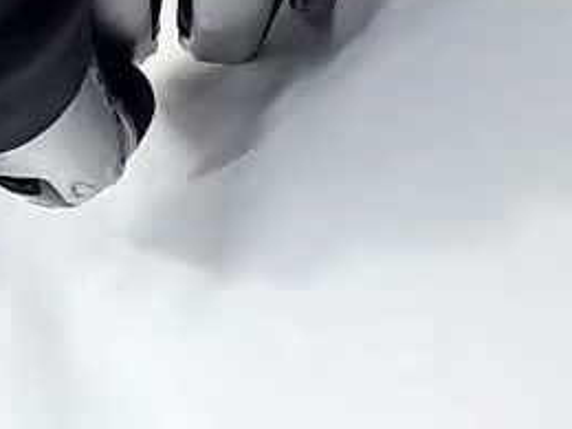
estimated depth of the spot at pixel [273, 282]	5 inches
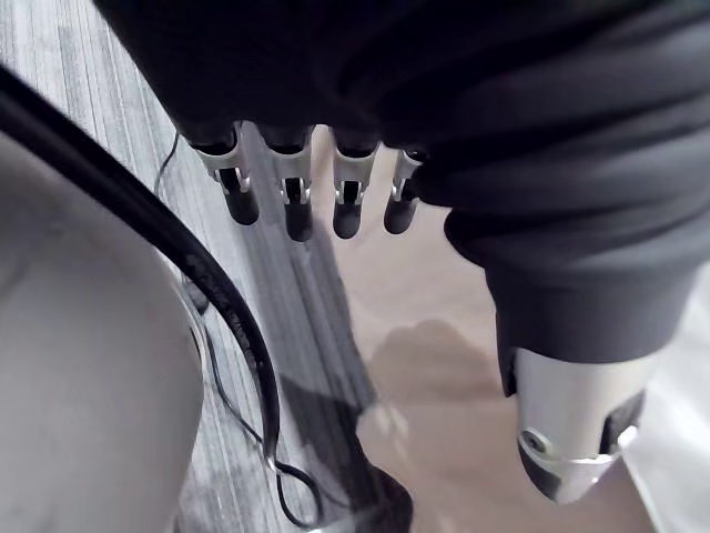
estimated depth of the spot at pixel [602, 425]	3 inches
